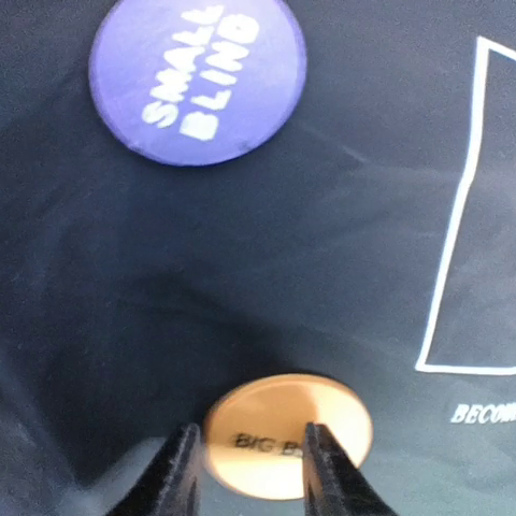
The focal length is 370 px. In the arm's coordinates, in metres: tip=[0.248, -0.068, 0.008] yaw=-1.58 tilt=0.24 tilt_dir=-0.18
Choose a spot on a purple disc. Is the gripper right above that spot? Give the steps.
Purple disc: at (197, 80)
Going straight down, the gripper lands at: (251, 438)
Offset right in the image ≈ -0.012 m
Offset up in the image ≈ 0.092 m
Image right, in the arm's axes = (cos(yaw), sin(yaw)) = (cos(-1.58), sin(-1.58)) = (-0.009, -1.000)
Image up, in the arm's axes = (-sin(yaw), cos(yaw)) = (1.000, -0.009)
Move = offset right × image right + offset up × image up = -0.012 × (-0.009, -1.000) + 0.092 × (1.000, -0.009) = (0.092, 0.011) m
New position = tip + move = (0.248, -0.068) + (0.092, 0.011) = (0.340, -0.057) m
Length of the move = √(0.092² + 0.011²) = 0.093 m
Lined up (within 0.02 m)? 0.093 ≥ 0.02, so no
